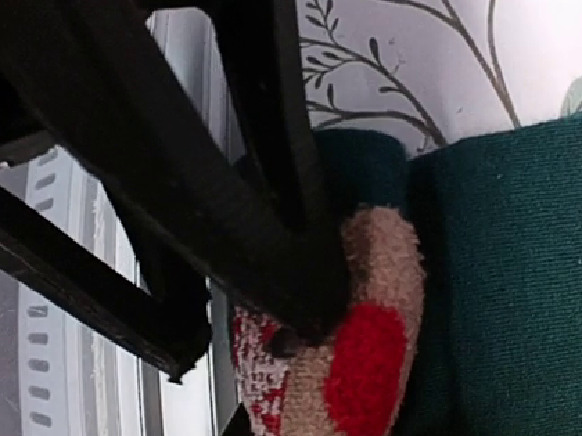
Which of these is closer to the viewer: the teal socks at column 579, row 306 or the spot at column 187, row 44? the teal socks at column 579, row 306
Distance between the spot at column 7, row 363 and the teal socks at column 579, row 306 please 21.4 cm
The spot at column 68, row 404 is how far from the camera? 15.3 cm
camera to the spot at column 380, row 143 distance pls 8.3 cm
